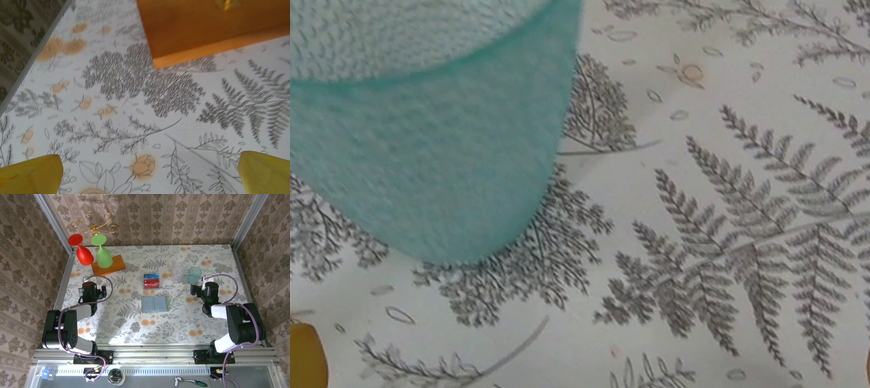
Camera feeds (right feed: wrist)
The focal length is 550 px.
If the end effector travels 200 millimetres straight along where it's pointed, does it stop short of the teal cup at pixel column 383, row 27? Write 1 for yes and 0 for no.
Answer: 0
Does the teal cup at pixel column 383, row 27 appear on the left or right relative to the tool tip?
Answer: Left
